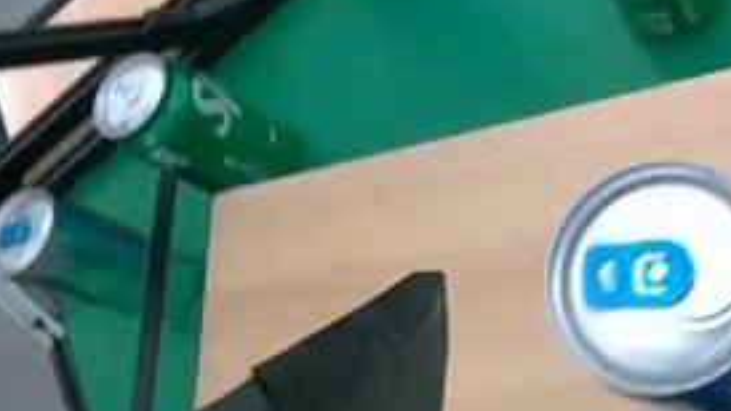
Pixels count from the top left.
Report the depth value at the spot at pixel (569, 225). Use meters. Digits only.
0.192
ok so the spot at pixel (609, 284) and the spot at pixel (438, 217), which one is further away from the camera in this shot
spot at pixel (438, 217)
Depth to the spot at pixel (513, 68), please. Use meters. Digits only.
0.549
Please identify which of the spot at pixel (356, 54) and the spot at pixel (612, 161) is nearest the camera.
spot at pixel (612, 161)
